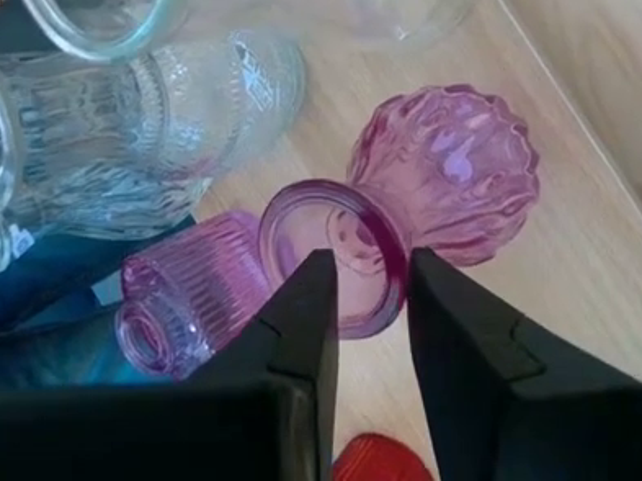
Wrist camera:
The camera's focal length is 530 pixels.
Where's the round pink vase @ <448, 172> relative to the claw, left or right?

right

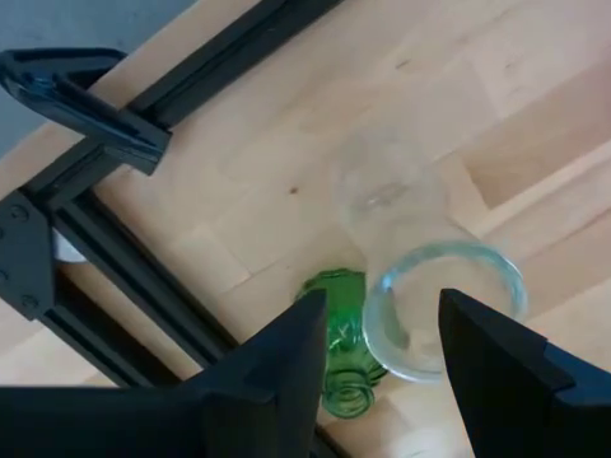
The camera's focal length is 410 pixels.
Where's the bracket relative to the claw, left or right?

left

